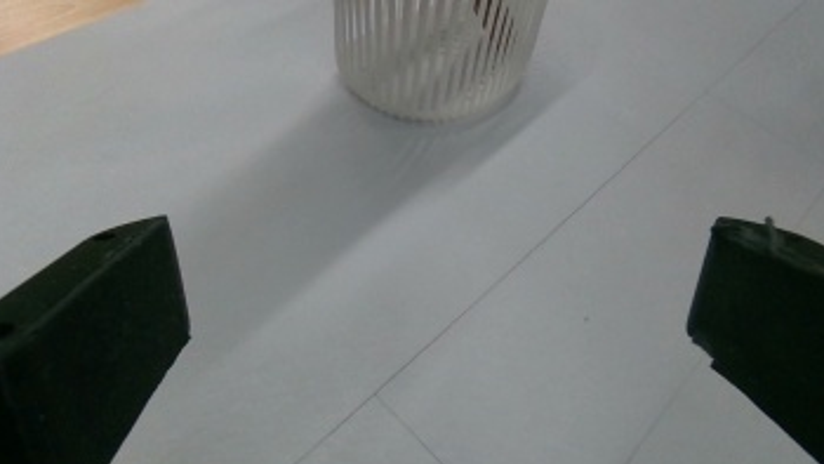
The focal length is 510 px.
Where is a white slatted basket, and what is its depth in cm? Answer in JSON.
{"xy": [441, 55], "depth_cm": 25.9}
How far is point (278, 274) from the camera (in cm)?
24.2
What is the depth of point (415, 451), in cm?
20.5
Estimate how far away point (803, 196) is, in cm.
29.8
